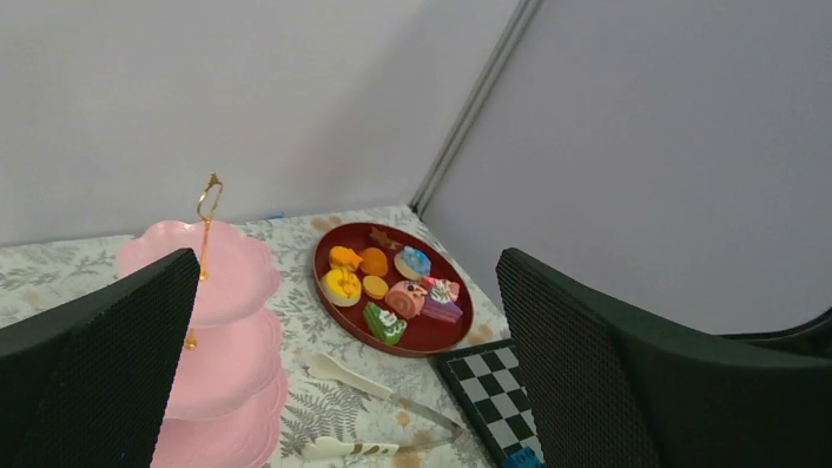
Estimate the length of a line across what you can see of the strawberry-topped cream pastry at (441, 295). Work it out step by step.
True size ≈ 6.9 cm
Edge pixels: (441, 279), (441, 320)
Size in the image = 320 − 279 = 41 px
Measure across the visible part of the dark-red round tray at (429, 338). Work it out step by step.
True size ≈ 29.9 cm
Edge pixels: (319, 243), (463, 338)
Size in the image = √((463 − 319)² + (338 − 243)²) = 173 px
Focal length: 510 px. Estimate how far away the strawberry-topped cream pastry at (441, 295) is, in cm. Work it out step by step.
Distance from the camera = focal length × true size / size in the image = 510 × 6.9 / 41 = 85.8 cm
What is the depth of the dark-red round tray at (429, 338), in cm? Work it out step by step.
Distance from the camera = focal length × true size / size in the image = 510 × 29.9 / 173 = 88.1 cm
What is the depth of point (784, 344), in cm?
39.2
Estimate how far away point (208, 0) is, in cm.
62.2
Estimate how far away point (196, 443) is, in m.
0.568
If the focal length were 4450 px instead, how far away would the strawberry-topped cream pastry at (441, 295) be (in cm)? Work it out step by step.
Distance from the camera = focal length × true size / size in the image = 4450 × 6.9 / 41 = 748.9 cm
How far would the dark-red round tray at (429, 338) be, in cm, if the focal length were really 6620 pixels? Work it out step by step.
Distance from the camera = focal length × true size / size in the image = 6620 × 29.9 / 173 = 1144.2 cm
